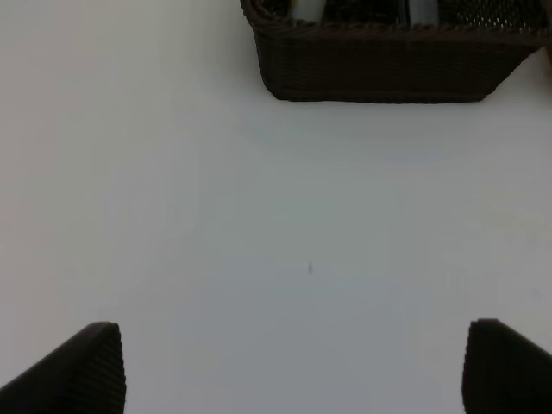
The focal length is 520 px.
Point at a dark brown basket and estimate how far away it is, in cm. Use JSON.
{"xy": [379, 64], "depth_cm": 47.7}
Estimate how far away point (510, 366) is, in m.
0.100
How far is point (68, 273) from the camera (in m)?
0.383
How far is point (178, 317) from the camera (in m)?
0.373
